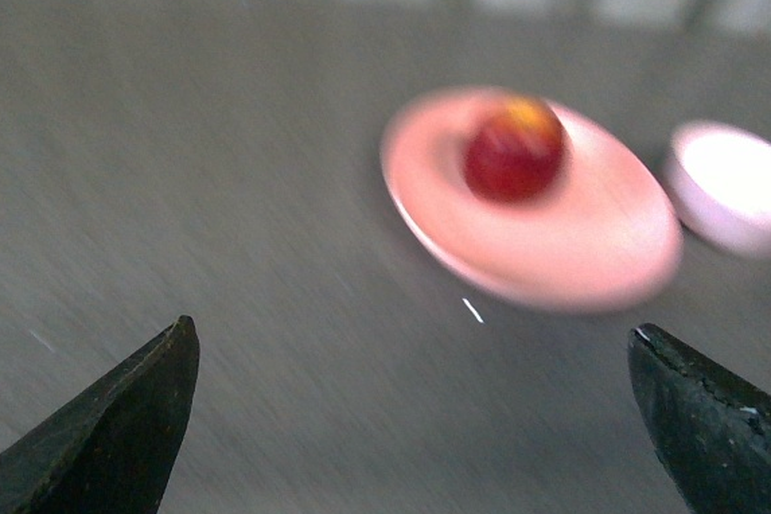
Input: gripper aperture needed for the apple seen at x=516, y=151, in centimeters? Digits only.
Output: 6.9
